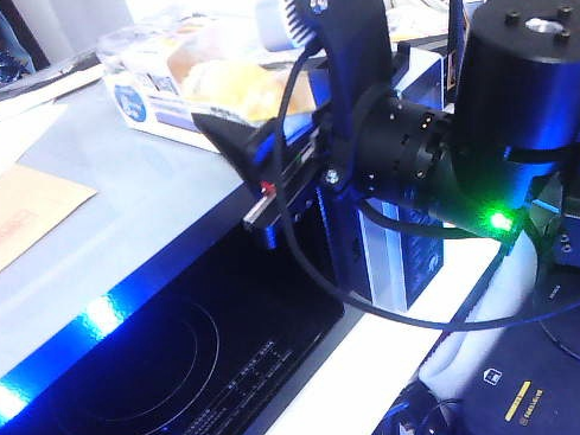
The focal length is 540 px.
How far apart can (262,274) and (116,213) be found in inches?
10.14

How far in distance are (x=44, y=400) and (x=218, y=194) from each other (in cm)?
30.9

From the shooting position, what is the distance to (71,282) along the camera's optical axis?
11.78 inches

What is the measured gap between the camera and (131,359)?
52.7 centimetres

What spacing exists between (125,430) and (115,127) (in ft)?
0.84

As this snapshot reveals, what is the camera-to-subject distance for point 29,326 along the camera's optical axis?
28.1cm

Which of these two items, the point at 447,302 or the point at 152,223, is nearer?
the point at 152,223

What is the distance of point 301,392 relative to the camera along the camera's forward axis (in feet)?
1.64

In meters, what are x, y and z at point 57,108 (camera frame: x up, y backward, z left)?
(0.086, -0.450, 0.183)

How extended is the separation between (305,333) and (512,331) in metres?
0.43

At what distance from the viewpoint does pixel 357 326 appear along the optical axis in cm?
54.4

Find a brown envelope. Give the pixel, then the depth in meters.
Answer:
(4, 230), 0.339 meters

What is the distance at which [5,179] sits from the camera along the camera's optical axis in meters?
0.38

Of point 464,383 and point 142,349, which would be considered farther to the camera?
point 464,383

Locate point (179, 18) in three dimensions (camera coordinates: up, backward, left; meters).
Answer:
(0.180, -0.508, 0.099)

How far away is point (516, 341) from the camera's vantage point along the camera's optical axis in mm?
774

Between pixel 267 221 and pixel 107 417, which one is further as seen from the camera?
pixel 107 417

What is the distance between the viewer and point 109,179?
36.2cm
